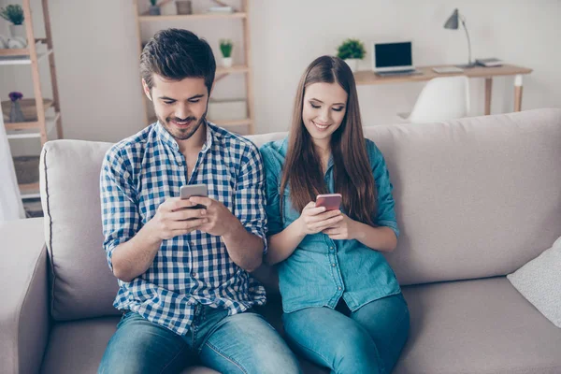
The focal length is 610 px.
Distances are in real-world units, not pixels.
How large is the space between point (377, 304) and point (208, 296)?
42 centimetres

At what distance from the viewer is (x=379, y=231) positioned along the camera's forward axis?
160 cm

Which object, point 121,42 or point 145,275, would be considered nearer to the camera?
point 145,275

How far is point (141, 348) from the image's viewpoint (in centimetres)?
132

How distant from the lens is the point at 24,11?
2.90 m

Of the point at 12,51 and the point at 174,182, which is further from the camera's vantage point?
the point at 12,51

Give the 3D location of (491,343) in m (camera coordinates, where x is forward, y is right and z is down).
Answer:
(1.50, 0.52, 0.39)

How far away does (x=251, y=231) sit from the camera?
1.52m

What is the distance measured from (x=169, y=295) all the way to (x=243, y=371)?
0.85 ft

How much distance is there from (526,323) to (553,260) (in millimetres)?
219

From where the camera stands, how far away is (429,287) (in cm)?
178

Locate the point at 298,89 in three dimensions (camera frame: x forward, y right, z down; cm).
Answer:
(165, 5, -26)

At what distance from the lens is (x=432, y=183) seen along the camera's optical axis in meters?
1.74

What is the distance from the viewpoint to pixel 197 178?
1510mm

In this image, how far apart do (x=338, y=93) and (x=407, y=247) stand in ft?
1.60

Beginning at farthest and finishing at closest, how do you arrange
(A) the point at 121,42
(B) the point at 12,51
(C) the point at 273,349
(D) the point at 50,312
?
1. (A) the point at 121,42
2. (B) the point at 12,51
3. (D) the point at 50,312
4. (C) the point at 273,349

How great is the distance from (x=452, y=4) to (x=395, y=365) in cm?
352

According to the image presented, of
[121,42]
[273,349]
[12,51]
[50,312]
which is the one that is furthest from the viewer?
[121,42]

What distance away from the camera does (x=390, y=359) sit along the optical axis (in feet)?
4.64

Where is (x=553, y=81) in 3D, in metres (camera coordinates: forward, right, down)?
(4.65, 2.09, -0.80)

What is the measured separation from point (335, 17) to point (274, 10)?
1.42 ft

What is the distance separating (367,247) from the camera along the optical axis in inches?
63.6
